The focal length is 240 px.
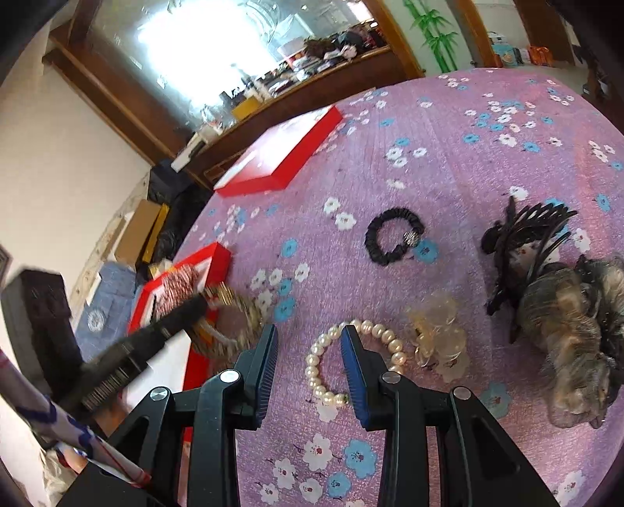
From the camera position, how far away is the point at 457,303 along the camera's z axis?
13.8 centimetres

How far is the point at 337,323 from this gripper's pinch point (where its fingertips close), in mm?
60

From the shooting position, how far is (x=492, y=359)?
0.343 feet

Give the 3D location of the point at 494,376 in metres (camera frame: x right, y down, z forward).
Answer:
(0.110, 0.064, 0.098)

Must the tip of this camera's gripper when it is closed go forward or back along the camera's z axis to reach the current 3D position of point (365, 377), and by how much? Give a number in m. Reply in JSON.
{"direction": "back", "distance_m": 0.050}

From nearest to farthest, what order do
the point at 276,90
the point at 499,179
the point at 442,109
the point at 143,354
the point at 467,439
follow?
the point at 467,439 → the point at 143,354 → the point at 499,179 → the point at 442,109 → the point at 276,90

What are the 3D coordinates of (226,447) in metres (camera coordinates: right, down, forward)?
(-0.022, 0.047, 0.047)

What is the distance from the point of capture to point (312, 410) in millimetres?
152

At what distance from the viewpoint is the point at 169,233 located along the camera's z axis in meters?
1.02

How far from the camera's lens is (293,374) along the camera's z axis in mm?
179

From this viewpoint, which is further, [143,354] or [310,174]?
[310,174]

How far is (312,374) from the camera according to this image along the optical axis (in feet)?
0.54

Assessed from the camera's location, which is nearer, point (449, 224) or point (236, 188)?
point (449, 224)

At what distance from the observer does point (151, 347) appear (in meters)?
0.12

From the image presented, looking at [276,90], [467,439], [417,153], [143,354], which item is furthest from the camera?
[276,90]

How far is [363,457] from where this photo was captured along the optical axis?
114 mm

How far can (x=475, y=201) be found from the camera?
0.547ft

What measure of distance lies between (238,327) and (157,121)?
139.7cm

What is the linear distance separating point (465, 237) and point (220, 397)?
0.19 meters

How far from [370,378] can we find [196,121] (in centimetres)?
145.1

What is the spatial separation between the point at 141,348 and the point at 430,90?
0.56m

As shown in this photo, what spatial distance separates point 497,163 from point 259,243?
0.31 metres

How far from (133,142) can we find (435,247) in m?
1.69

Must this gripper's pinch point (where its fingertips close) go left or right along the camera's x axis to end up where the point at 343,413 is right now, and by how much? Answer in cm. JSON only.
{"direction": "right", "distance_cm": 2.3}

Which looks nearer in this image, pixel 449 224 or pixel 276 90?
pixel 449 224

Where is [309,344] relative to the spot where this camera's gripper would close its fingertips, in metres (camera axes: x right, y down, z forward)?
(-0.001, 0.025, 0.057)

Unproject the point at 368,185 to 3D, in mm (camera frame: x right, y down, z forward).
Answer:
(69, -96, 258)
